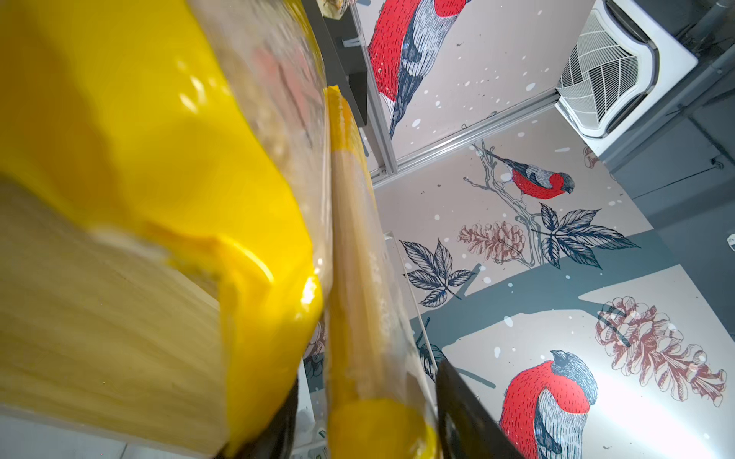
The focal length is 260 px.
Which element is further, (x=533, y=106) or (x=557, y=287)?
(x=533, y=106)

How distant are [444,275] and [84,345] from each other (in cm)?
69.5

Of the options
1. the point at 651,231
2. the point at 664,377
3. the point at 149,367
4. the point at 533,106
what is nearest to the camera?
the point at 149,367

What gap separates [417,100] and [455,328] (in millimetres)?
564

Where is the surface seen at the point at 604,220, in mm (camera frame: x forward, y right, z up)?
(657, 608, 8)

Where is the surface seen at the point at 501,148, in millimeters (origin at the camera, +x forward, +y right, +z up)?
(790, 414, 217)

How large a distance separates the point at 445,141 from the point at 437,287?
16.83 inches

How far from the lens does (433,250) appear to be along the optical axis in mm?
756

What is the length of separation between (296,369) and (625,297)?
0.84m

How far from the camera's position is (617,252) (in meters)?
0.63

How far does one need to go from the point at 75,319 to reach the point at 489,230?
30.65 inches

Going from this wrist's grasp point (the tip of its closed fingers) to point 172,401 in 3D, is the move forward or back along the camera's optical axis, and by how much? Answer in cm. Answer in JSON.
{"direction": "forward", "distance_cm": 10.9}

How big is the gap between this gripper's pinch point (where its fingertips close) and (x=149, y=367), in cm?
20.0

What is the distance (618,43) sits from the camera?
1.68m

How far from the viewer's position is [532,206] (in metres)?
0.71

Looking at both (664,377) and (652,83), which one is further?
(652,83)

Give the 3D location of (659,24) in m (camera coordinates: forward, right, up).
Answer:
(1.467, 1.672, 1.064)

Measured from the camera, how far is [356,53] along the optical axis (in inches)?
17.12

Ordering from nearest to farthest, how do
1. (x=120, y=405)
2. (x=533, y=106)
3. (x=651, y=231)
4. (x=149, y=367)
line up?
(x=120, y=405) < (x=149, y=367) < (x=651, y=231) < (x=533, y=106)

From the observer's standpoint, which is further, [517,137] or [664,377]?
[517,137]

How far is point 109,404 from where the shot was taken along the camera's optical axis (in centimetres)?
16.7

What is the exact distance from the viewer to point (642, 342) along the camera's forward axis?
1.899 ft

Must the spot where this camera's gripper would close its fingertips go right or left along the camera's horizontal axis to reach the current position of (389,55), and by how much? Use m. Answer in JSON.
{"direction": "right", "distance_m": 0.050}

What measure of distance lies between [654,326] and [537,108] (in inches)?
23.51

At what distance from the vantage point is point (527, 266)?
2.225 feet

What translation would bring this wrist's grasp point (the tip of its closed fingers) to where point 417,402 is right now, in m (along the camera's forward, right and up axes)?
(-0.021, 0.016, 0.004)

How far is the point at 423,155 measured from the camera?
2.728 ft
